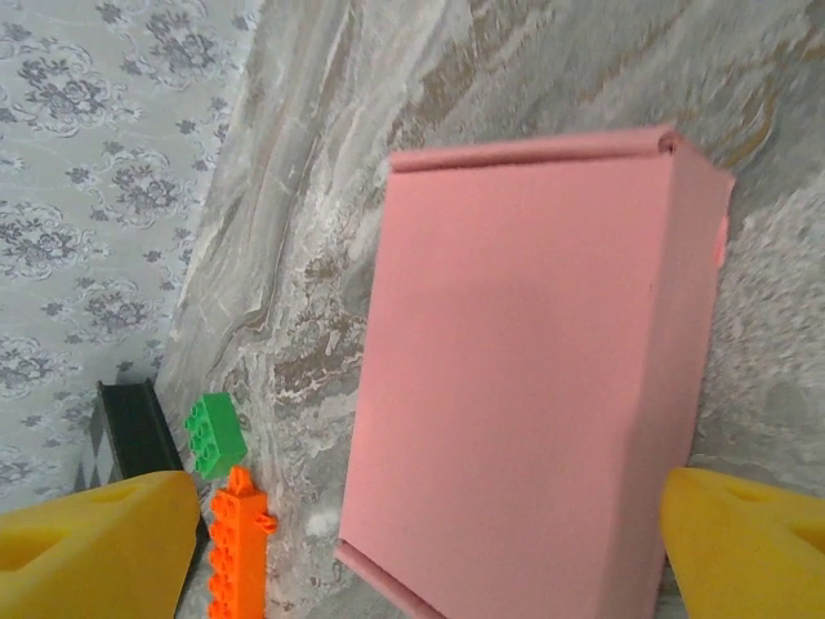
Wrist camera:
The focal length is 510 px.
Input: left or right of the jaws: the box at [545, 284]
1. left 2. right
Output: 2.
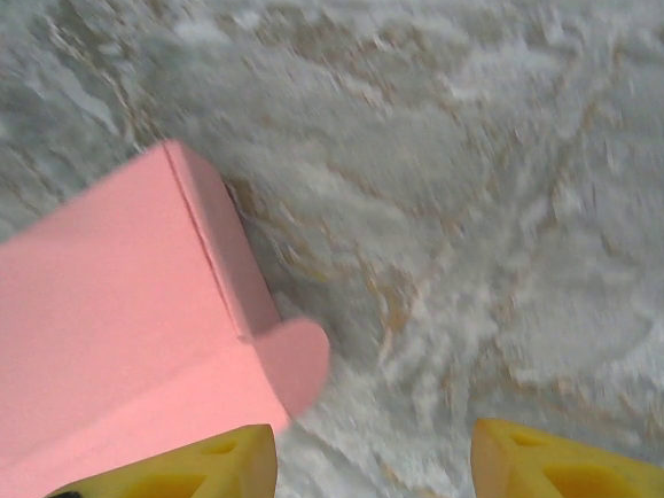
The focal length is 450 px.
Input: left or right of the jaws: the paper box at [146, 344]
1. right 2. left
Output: 2.
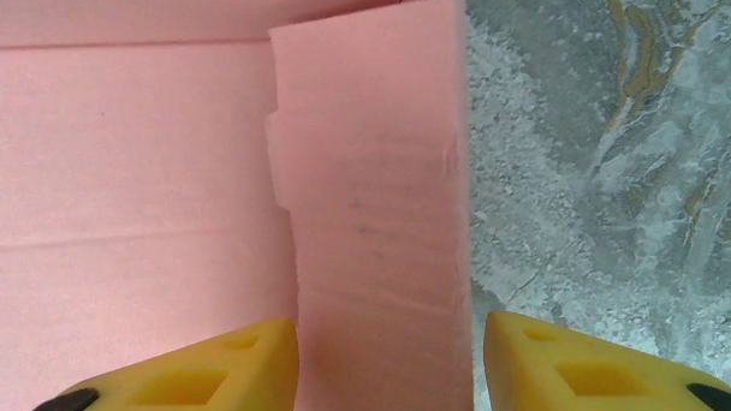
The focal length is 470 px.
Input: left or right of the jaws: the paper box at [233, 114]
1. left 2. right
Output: 1.
